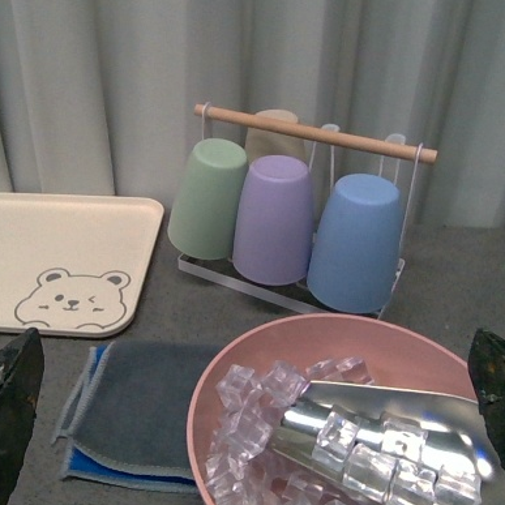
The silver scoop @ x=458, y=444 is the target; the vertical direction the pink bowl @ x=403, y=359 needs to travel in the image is down.
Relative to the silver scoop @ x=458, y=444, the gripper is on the left.
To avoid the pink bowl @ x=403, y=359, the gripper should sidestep left.
